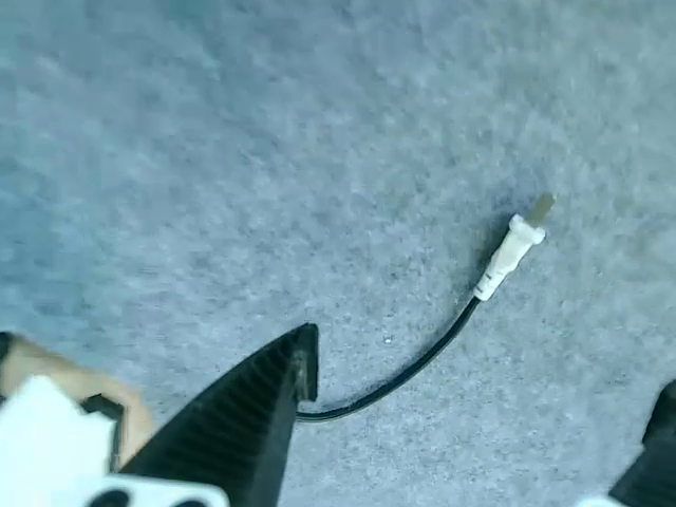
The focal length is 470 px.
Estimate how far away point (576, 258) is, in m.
0.234
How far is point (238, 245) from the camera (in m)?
0.198
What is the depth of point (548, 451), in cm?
26.2
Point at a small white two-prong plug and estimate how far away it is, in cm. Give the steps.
Position in the image: (526, 232)
Edges: (493, 294), (546, 193)
Size in the image = √((546 - 493)² + (294 - 193)²) = 114 px
Physical size ≈ 5.3 cm
Distance = focal length × physical size / size in the image = 470 × 5.3 / 114 = 21.9 cm
